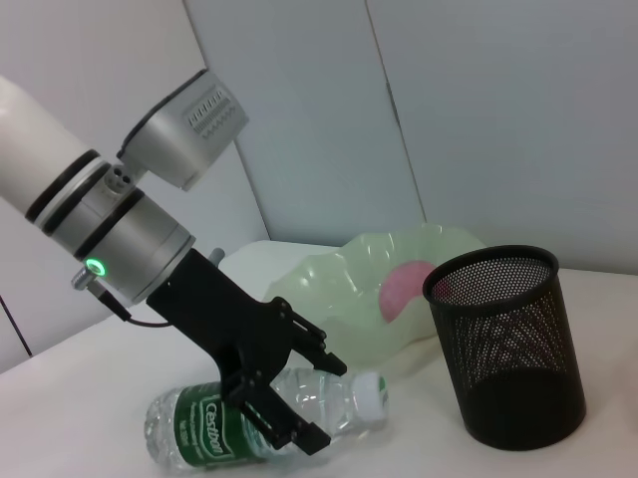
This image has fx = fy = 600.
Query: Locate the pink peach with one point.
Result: (405, 284)
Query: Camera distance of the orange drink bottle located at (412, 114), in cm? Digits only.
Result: Orange drink bottle not found
